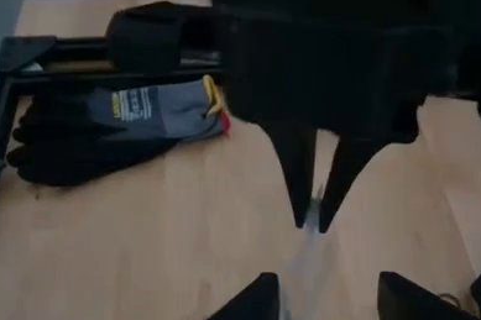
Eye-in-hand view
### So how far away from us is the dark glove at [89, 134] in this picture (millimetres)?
~424 millimetres.

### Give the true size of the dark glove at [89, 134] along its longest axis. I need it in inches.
~8 inches.

